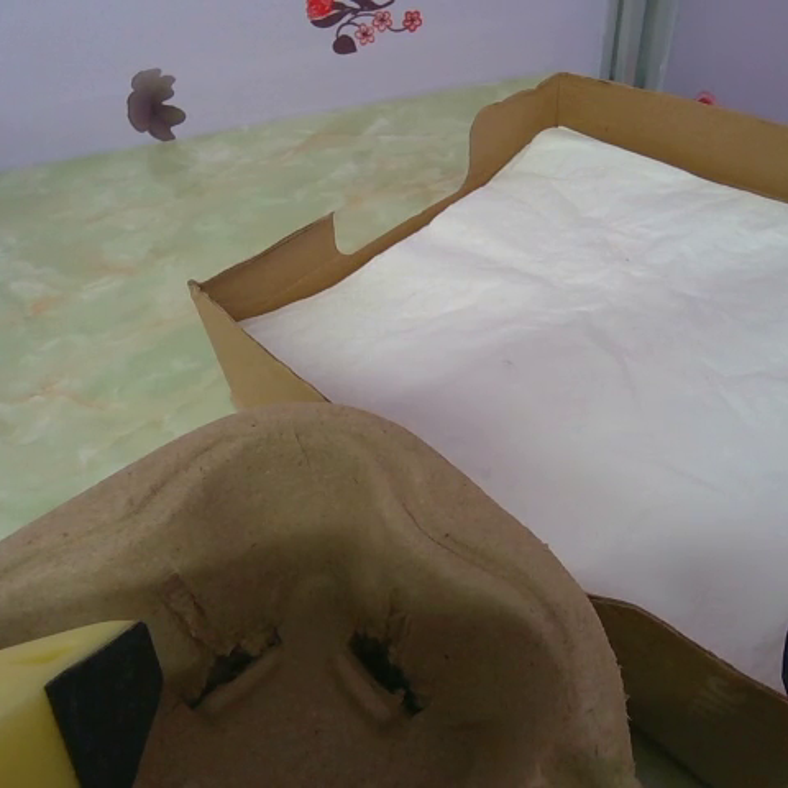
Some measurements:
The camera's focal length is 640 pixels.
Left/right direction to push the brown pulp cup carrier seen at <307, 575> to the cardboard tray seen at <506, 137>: right.
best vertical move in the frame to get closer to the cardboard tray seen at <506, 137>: up
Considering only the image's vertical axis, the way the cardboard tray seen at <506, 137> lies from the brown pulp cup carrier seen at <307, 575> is up.
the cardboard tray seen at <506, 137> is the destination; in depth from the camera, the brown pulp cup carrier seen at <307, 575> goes farther
